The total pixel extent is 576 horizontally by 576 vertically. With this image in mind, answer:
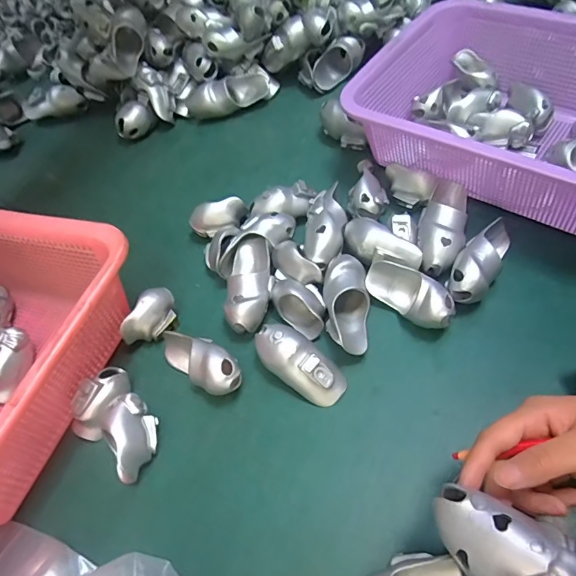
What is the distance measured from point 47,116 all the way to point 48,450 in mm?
467

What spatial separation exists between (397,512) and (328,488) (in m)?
0.051

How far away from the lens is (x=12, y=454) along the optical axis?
1.015ft

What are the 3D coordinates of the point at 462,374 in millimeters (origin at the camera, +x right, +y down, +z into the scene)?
(140, 70, 325)

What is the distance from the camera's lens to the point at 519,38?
0.477 m

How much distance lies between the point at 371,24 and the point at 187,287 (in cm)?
38.7

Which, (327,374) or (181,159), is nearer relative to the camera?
(327,374)

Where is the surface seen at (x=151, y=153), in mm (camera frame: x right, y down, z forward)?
(-159, -156, 563)

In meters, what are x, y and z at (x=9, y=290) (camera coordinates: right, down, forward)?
(-0.275, 0.007, 0.465)

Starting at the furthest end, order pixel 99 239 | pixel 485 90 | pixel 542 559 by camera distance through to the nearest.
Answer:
pixel 485 90, pixel 99 239, pixel 542 559

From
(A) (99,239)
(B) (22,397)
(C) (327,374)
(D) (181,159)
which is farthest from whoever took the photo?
(D) (181,159)

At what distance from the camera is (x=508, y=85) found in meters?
0.486

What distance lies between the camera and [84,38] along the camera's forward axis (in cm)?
60.7

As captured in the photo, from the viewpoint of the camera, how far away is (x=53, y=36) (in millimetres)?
759

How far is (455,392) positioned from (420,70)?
0.370 m

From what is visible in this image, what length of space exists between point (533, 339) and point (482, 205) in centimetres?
14.8

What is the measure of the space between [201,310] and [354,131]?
0.833ft

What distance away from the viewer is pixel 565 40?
1.467ft

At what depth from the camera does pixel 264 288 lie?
1.253 ft

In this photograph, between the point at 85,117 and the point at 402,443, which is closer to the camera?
the point at 402,443

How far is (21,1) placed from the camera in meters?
0.768

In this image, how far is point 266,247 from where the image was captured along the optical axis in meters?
0.411

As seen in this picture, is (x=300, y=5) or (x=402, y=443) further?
(x=300, y=5)
